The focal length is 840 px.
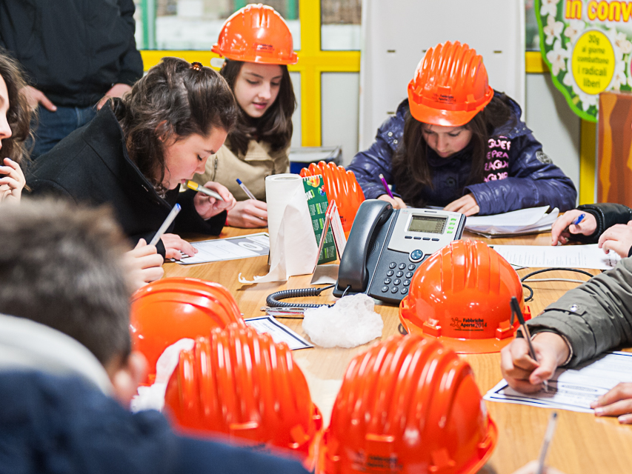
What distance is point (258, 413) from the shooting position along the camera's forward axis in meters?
1.18

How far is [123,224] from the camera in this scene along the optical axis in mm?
2555

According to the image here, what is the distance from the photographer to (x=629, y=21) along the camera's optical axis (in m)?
3.97

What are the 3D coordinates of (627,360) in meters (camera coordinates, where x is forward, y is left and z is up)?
(1.61, -0.61, -0.24)

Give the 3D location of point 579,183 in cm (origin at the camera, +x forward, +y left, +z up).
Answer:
(489, -157, 32)

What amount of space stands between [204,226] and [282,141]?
79 centimetres

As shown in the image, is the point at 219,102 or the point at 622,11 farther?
the point at 622,11

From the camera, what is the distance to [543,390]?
4.83 ft

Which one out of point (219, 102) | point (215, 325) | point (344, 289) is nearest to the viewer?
point (215, 325)

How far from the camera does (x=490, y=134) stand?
10.1 ft

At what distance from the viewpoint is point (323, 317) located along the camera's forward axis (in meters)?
1.74

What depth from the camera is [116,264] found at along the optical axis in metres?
0.80

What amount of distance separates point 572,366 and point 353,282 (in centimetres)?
61

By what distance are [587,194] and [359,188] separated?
280 cm

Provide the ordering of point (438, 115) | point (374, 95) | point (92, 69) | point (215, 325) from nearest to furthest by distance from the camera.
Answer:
point (215, 325) → point (438, 115) → point (92, 69) → point (374, 95)

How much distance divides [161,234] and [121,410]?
173 centimetres

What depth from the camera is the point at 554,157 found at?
491 centimetres

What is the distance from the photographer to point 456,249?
68.5 inches

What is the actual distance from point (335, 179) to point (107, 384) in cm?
174

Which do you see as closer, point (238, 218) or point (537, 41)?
point (238, 218)

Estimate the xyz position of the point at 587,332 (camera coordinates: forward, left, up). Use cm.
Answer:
(157, -51, -18)

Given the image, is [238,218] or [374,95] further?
[374,95]

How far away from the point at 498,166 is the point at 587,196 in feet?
6.70
